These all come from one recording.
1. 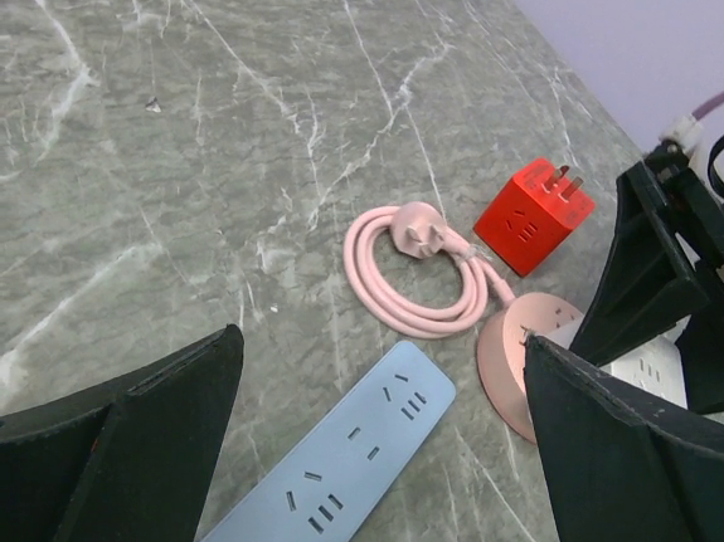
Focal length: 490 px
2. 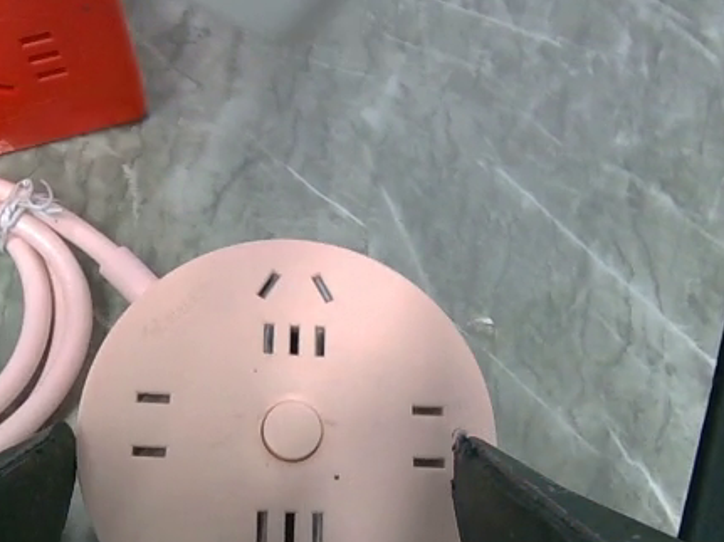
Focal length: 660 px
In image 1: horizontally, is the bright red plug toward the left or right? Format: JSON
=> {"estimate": "right"}
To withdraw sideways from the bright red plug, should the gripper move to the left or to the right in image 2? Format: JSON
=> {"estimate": "right"}
